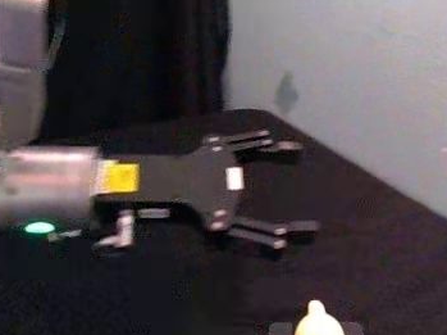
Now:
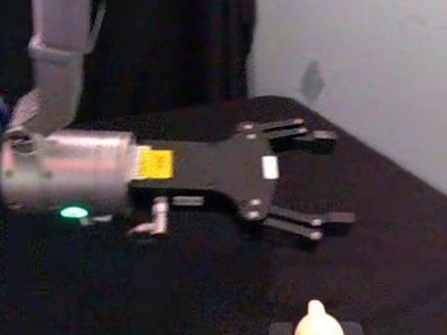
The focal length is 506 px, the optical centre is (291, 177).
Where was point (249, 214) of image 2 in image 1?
[213, 225]
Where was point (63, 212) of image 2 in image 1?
[28, 228]
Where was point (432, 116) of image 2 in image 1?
[399, 123]
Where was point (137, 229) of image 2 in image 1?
[101, 242]
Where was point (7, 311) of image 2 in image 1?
out of view
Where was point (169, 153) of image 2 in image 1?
[134, 167]
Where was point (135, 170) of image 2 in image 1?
[99, 184]
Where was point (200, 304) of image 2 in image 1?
[171, 314]
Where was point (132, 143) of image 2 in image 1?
[97, 157]
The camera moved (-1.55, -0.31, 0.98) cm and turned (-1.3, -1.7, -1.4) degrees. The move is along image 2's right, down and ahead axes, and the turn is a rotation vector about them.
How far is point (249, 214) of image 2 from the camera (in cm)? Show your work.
Same point in image 1: (213, 225)
Lens distortion: small
Without the rotation = (213, 225) rotated by (1.3, 1.7, 1.4) degrees = (227, 212)
Parallax in x = 227 − 249 = -22 px
Pixels from centre = 227 − 291 = -64 px
Depth = (focal length × move right − pixels from centre × move ahead) / parallax = (506 × (-1.55) − (-64) × 0.98) / (-22) = (-784.3 − (-62.72)) / (-22) = -721.58 / (-22) = 32.8 cm
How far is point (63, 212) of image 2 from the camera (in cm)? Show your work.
Same point in image 1: (28, 228)
Lens distortion: small
Without the rotation = (28, 228) rotated by (1.3, 1.7, 1.4) degrees = (46, 210)
Parallax in x = 46 − 63 = -17 px
Pixels from centre = 46 − 291 = -245 px
Depth = (focal length × move right − pixels from centre × move ahead) / parallax = (506 × (-1.55) − (-245) × 0.98) / (-17) = (-784.3 − (-240.1)) / (-17) = -544.2 / (-17) = 32.0 cm
